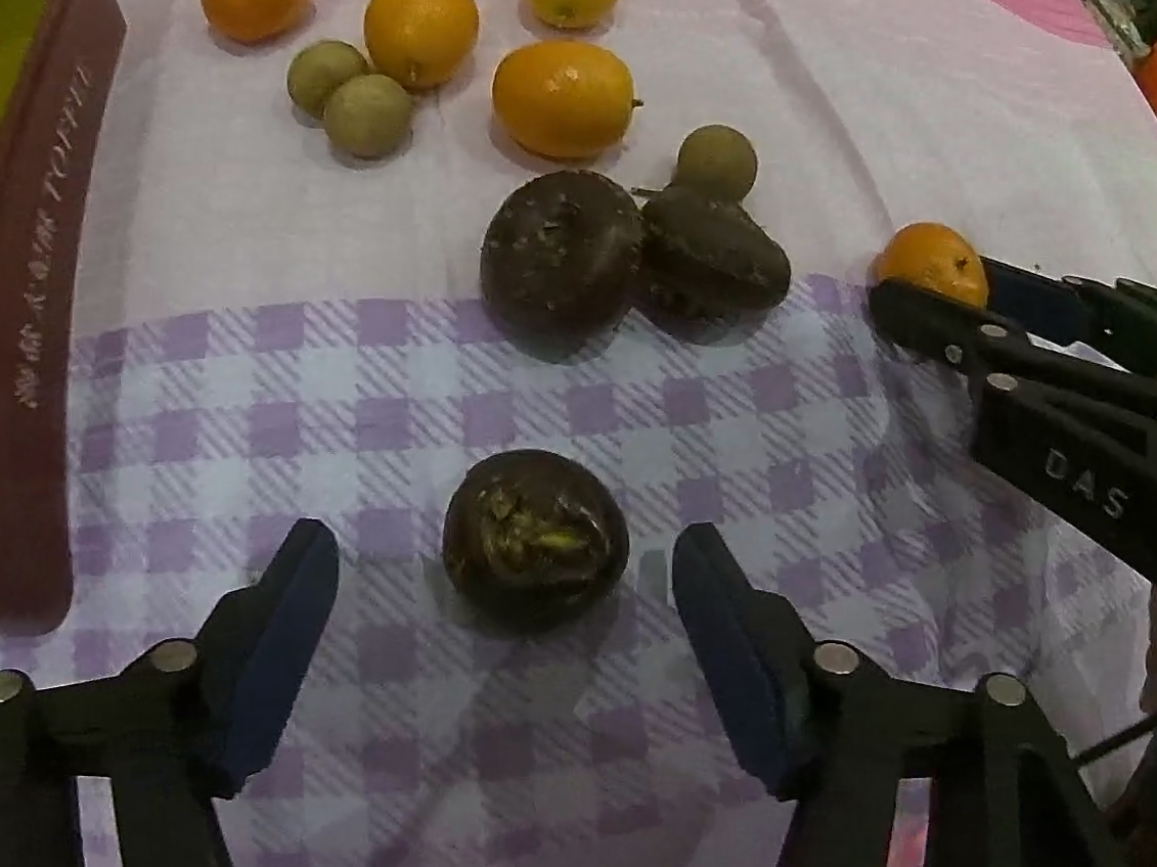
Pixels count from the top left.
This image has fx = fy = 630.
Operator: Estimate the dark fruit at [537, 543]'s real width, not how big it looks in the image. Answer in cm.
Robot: Around 3.7 cm across.
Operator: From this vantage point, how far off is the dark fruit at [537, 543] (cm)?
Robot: 11.8 cm.
